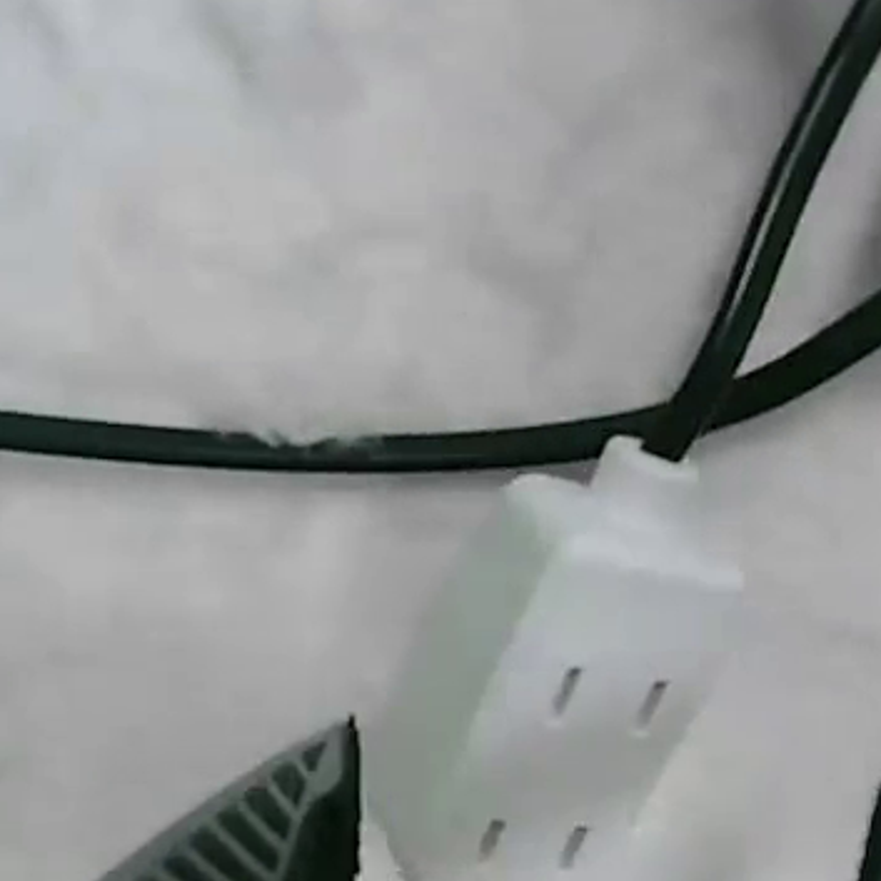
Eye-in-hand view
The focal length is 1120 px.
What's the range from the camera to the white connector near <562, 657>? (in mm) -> The camera is 125 mm from the white connector near <562, 657>.
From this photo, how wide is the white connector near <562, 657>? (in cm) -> About 3.5 cm.
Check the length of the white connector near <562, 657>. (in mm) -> Roughly 55 mm at its longest.
